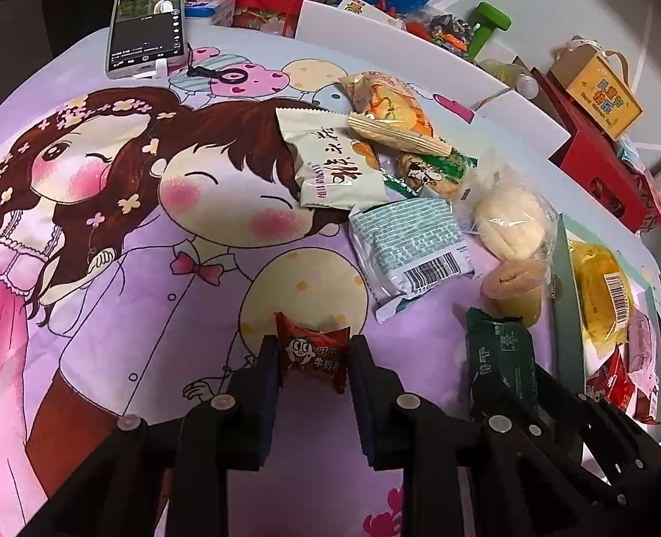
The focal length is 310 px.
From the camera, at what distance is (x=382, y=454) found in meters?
0.067

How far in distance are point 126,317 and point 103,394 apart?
1.58 inches

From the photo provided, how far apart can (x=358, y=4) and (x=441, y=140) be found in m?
0.351

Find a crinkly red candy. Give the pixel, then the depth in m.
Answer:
(312,358), 0.113 m

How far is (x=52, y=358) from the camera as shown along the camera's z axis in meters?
0.101

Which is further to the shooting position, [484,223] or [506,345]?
[484,223]

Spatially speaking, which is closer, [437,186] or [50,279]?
[50,279]

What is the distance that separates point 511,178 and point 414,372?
157mm

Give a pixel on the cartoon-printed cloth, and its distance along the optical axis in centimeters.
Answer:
(61, 232), 12.5 centimeters

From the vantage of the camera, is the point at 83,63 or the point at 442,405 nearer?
the point at 442,405

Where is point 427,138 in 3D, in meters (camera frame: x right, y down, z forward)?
(0.062, -0.081, 0.176)

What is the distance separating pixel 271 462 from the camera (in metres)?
0.118

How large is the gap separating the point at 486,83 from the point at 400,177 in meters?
0.245

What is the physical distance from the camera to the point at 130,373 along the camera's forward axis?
11.5cm

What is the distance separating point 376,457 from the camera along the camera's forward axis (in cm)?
6.7

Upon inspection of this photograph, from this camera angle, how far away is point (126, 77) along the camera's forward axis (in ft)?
0.600

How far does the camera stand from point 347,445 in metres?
0.129

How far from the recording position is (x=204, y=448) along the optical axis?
0.059 meters

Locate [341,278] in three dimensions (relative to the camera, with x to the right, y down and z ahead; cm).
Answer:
(0.6, 0.5, 16.2)
